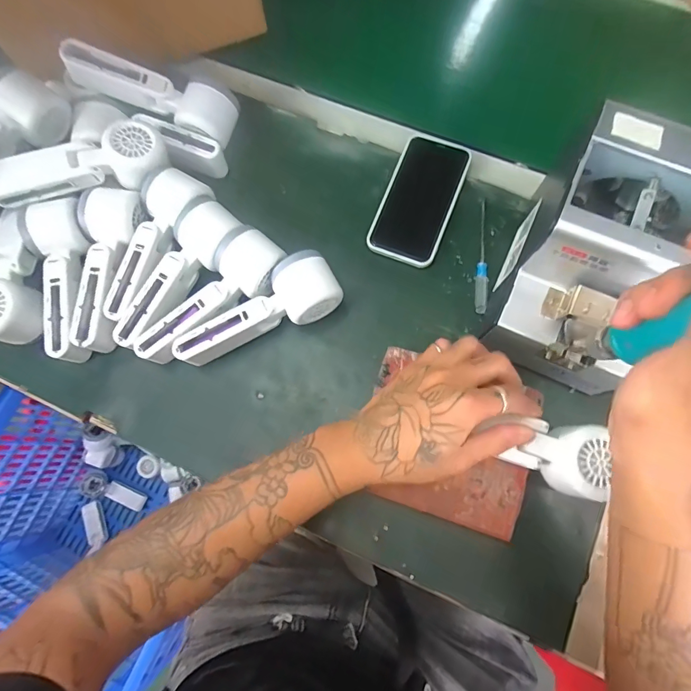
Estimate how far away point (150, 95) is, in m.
0.420
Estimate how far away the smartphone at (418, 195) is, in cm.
45.1
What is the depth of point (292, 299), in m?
0.378
